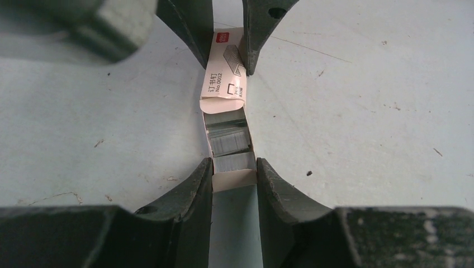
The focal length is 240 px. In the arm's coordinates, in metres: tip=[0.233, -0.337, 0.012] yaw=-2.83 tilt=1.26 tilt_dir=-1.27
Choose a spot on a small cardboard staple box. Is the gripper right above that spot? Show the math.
Small cardboard staple box: at (224, 86)
Where the gripper would land: (235, 163)
Gap right in the picture: about -0.007 m
Gap up in the picture: about 0.043 m
Picture right, in the arm's axes = (cos(yaw), sin(yaw)) = (cos(-2.83), sin(-2.83)) = (-0.952, -0.307)
Picture up, in the arm's axes = (-sin(yaw), cos(yaw)) = (0.307, -0.952)
Move = gap right * picture right + gap up * picture up = -0.007 * (-0.952, -0.307) + 0.043 * (0.307, -0.952) = (0.020, -0.039) m
Target = tip + move = (0.233, -0.337) + (0.020, -0.039) = (0.253, -0.376) m
Distance to move = sqrt(0.020^2 + (-0.039)^2) = 0.044 m
Lined up (within 0.02 m)? 0.044 >= 0.02, so no
